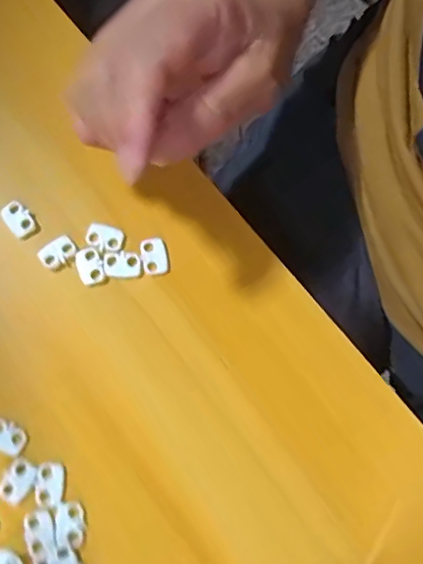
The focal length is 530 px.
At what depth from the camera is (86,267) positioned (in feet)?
0.86

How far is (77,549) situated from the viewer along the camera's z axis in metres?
0.23

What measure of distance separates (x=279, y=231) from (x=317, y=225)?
0.03 meters

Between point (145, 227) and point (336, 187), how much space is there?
18.7cm

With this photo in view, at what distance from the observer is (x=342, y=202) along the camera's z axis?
407 mm

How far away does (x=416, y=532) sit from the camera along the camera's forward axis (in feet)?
0.82

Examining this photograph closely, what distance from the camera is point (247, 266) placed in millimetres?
272

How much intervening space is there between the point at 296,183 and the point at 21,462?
0.880 feet

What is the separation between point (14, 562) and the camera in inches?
8.66

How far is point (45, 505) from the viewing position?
232 millimetres

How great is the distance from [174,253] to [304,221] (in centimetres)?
16.6

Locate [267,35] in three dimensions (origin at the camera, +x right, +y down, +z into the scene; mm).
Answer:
(22, -99, 222)

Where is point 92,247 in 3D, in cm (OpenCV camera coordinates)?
(-6.0, -1.7, 26.5)

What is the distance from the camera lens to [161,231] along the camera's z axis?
269 millimetres

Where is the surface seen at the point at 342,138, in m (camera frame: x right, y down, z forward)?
(0.078, -0.087, 0.338)

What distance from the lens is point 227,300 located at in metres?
0.27

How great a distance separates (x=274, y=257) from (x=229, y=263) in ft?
0.07
